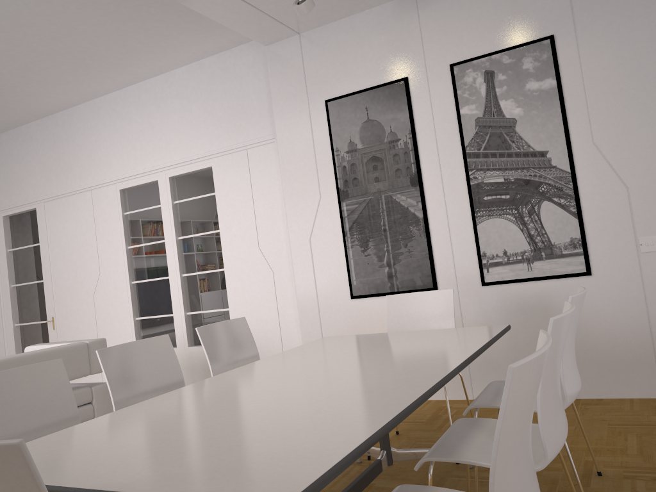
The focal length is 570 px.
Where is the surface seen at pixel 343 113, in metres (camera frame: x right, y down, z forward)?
(0.14, -1.06, 4.96)

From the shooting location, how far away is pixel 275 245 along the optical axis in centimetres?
552

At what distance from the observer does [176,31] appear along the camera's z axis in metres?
5.20

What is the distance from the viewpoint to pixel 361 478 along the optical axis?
2.64 meters

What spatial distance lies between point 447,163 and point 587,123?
105cm

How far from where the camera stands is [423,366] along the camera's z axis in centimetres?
232

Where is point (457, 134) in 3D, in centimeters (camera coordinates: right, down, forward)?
(103, -79, 452)

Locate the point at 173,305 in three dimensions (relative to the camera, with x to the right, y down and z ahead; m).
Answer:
(-1.67, 0.78, 6.14)

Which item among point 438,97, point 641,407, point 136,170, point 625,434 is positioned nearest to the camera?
point 625,434

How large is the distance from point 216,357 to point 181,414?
135cm

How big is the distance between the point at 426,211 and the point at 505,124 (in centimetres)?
90

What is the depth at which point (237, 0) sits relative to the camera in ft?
14.5

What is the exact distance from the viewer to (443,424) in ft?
12.9

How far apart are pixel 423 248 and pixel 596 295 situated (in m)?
1.32

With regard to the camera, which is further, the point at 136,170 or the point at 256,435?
the point at 136,170

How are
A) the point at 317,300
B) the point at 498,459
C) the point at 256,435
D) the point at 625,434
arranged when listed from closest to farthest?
1. the point at 498,459
2. the point at 256,435
3. the point at 625,434
4. the point at 317,300

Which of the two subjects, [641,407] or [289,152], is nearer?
[641,407]

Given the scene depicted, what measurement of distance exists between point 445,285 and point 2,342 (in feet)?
19.9

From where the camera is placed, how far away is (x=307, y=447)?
4.77 feet

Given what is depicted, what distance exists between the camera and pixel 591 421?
3.57m

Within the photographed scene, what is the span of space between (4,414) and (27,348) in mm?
2789

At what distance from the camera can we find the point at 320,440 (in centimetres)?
150

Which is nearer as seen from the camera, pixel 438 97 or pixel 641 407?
pixel 641 407
